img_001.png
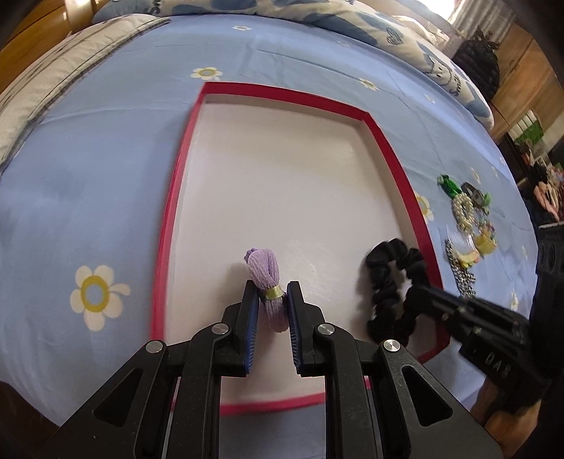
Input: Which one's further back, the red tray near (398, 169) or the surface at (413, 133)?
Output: surface at (413, 133)
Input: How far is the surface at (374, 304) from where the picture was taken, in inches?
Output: 5.9
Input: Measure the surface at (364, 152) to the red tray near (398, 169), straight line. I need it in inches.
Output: 1.9
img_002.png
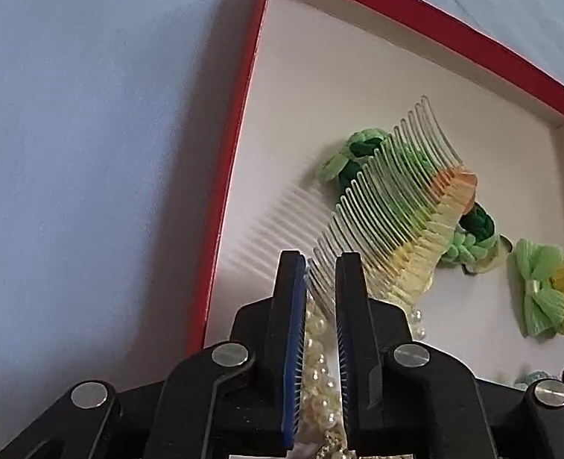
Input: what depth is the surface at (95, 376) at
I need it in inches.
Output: 4.9
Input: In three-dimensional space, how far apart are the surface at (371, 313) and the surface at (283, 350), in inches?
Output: 0.9
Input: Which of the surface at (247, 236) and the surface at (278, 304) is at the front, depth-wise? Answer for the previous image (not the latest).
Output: surface at (278, 304)
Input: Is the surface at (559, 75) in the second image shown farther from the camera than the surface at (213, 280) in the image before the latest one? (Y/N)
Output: Y
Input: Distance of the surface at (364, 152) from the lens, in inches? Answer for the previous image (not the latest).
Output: 9.2
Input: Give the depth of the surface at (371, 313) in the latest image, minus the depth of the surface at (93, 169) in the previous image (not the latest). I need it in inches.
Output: -1.9
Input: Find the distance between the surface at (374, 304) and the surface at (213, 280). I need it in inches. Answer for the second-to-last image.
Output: 4.8
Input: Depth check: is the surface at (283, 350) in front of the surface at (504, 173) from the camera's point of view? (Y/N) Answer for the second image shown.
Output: Y
